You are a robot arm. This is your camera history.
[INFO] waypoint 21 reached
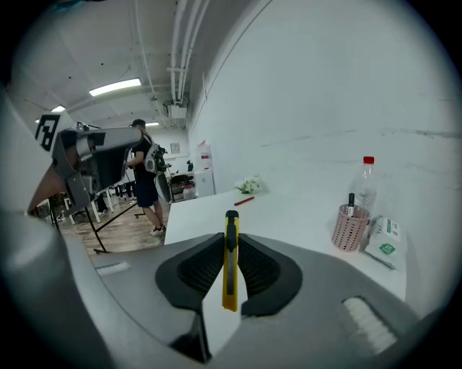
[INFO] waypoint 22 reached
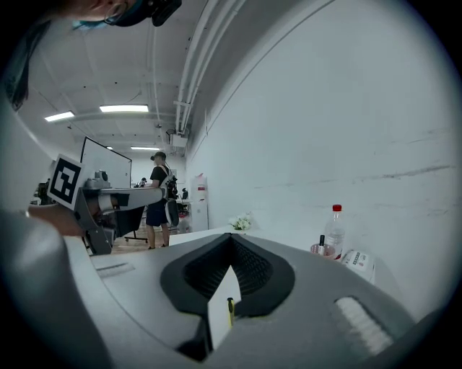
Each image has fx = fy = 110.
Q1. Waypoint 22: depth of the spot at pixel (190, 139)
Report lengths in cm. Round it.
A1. 344

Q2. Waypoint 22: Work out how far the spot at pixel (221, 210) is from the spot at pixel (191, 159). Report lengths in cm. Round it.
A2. 248

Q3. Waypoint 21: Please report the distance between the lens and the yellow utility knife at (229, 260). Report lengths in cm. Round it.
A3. 9

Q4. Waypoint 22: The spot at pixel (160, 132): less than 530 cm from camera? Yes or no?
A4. yes

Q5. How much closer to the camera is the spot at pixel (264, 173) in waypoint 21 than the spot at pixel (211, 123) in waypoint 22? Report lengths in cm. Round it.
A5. 93

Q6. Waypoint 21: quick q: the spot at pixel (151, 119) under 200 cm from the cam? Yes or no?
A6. no

